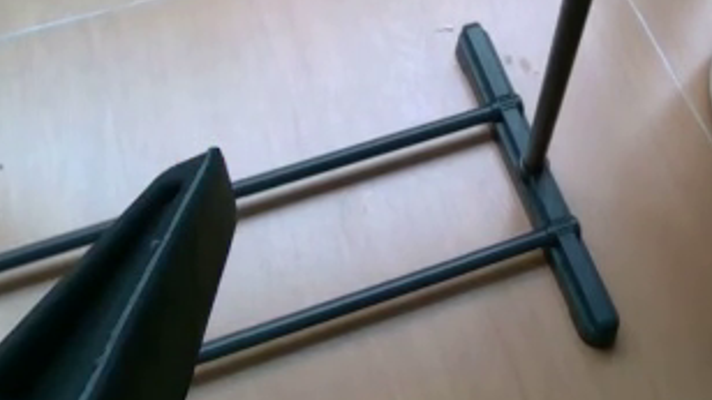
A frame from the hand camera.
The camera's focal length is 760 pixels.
Seen from the camera, the spot at pixel (424, 209) lies at a depth of 730 mm.
In this image, the depth of the spot at pixel (703, 283) is roughly 707 mm.
The range from the camera to the spot at pixel (246, 285) is 715 mm.
The estimated depth of the spot at pixel (352, 5) from the camera is 828 mm.
Comparing the spot at pixel (657, 91) with the spot at pixel (671, 380), the nearer to the camera is the spot at pixel (671, 380).
The estimated depth of the spot at pixel (433, 257) from the camera is 712 mm.
